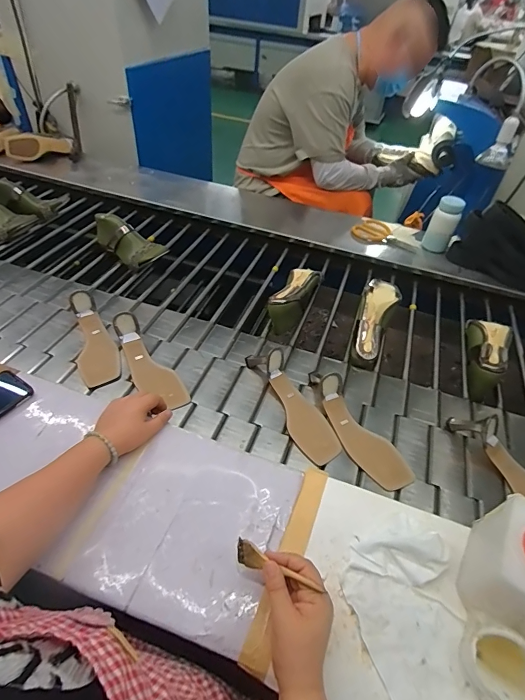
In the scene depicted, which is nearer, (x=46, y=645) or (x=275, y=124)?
(x=46, y=645)

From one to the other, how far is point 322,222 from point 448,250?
40.6 cm

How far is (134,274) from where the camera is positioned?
978 millimetres

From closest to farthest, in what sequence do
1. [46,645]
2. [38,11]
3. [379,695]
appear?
[46,645], [379,695], [38,11]

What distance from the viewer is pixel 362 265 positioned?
108.9cm

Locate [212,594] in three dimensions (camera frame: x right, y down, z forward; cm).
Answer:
(-6.2, 30.1, 47.2)

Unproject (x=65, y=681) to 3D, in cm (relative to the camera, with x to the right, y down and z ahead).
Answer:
(-13.7, 23.0, 26.7)

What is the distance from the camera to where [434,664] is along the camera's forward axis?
42.7 cm

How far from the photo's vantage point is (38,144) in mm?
1267

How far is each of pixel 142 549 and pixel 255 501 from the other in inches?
6.23

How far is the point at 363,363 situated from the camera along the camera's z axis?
82.1 centimetres

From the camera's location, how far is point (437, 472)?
2.161 feet

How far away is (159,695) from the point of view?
0.29 meters

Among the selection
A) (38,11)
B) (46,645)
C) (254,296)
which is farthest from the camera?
(38,11)

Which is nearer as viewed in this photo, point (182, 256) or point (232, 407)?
point (232, 407)

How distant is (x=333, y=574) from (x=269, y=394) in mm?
335

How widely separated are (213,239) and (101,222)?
0.30m

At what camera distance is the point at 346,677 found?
41.9cm

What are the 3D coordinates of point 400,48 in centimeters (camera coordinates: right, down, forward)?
(41.2, -89.6, 114.2)

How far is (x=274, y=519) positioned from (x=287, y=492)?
0.05m

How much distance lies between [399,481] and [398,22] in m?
1.28

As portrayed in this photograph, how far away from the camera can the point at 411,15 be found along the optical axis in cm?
110.6

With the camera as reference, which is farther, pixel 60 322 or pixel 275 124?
pixel 275 124
